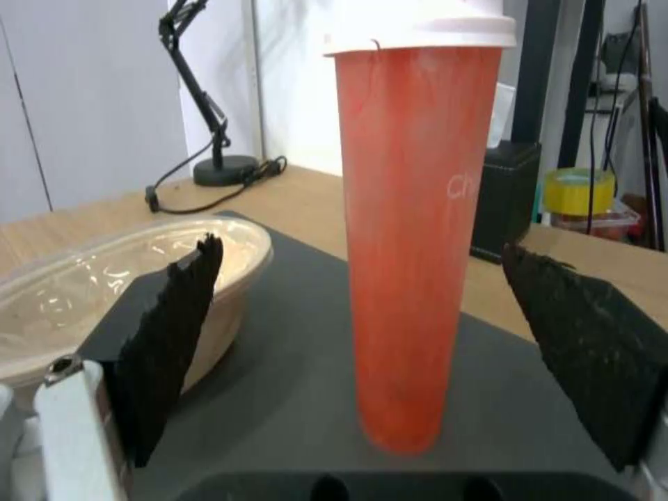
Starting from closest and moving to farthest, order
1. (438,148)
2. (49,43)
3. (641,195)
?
(438,148) < (49,43) < (641,195)

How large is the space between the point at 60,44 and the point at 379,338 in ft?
3.713

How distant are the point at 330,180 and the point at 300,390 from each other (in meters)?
0.508

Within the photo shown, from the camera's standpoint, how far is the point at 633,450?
0.076 metres

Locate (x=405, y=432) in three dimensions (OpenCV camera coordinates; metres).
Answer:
(0.043, 0.082, 0.201)

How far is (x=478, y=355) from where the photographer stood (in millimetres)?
284

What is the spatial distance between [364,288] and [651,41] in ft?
8.275

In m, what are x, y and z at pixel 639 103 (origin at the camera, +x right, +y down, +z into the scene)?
(1.624, -0.580, 1.774)

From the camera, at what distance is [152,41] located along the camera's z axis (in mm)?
1048

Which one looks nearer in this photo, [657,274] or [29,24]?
[657,274]

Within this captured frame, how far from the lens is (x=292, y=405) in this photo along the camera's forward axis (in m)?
0.252

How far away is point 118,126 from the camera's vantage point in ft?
3.360

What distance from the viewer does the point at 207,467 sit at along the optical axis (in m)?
0.215

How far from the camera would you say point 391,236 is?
6.20 inches

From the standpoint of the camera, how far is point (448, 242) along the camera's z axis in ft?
0.530

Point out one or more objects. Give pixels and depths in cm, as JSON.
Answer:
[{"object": "cup", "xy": [407, 236], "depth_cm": 15.6}]

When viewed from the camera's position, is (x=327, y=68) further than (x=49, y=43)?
No

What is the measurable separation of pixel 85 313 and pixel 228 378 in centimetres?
11.7
